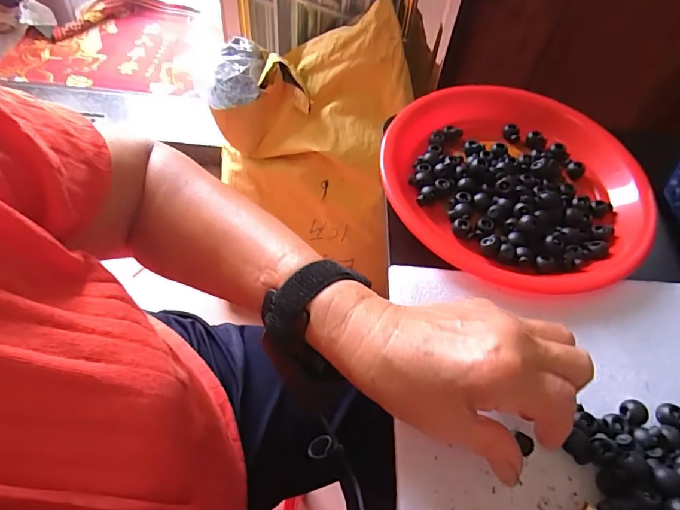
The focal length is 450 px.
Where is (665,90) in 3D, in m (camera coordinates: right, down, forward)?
(0.624, -0.316, 0.867)

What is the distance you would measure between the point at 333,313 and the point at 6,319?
5.94 inches

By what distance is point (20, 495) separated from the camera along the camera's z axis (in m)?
0.16

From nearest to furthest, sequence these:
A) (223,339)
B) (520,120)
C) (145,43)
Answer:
(520,120) → (223,339) → (145,43)

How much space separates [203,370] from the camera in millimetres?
423

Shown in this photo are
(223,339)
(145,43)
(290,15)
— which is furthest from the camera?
(145,43)

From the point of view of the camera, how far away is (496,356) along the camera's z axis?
214 mm

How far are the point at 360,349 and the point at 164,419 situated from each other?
106 millimetres

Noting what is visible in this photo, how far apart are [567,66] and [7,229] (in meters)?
0.95

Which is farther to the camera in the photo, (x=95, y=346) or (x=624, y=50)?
(x=624, y=50)

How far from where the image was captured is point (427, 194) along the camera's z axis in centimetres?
38.4

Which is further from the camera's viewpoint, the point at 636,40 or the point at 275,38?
the point at 275,38

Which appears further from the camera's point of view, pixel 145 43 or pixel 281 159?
pixel 145 43

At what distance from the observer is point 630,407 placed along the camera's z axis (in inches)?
11.27

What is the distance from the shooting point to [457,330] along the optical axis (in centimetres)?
23.6

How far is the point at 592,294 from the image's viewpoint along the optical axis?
0.34 metres

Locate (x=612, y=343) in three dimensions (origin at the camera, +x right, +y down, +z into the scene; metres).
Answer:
(0.194, 0.063, 0.323)

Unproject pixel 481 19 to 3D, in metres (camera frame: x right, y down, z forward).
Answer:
(0.260, -0.433, 0.826)

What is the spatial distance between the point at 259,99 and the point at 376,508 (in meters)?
0.78

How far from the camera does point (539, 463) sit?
274 mm

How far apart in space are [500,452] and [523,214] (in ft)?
0.63

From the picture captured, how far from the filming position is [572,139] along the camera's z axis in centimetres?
43.0

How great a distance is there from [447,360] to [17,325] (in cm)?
19.1
